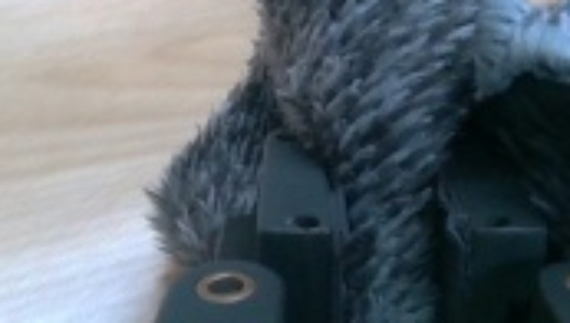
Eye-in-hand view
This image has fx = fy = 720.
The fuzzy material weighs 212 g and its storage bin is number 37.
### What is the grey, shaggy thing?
A fuzzy piece of fabric

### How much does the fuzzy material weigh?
212 g

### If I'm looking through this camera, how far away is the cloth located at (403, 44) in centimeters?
10 cm

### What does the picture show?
A dark gripper is at a piece of fuzzy grey fabric above a light wood-grain surface.

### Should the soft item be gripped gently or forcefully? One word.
Gently

